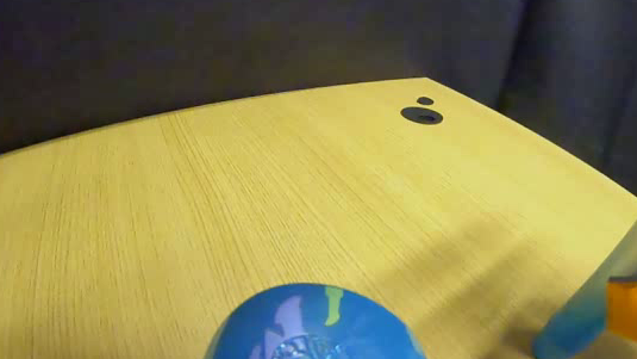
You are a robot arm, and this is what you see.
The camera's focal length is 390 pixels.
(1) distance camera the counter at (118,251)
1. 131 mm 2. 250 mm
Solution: 2
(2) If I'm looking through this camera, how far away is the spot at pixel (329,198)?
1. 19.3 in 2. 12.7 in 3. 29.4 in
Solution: 2
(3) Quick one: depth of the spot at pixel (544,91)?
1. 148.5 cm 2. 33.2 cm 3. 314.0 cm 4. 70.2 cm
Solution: 4
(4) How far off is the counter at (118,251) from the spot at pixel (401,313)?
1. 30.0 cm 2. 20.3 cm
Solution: 2
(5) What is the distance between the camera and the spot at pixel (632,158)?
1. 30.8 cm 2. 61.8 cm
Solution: 2
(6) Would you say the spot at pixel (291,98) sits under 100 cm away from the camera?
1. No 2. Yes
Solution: 2
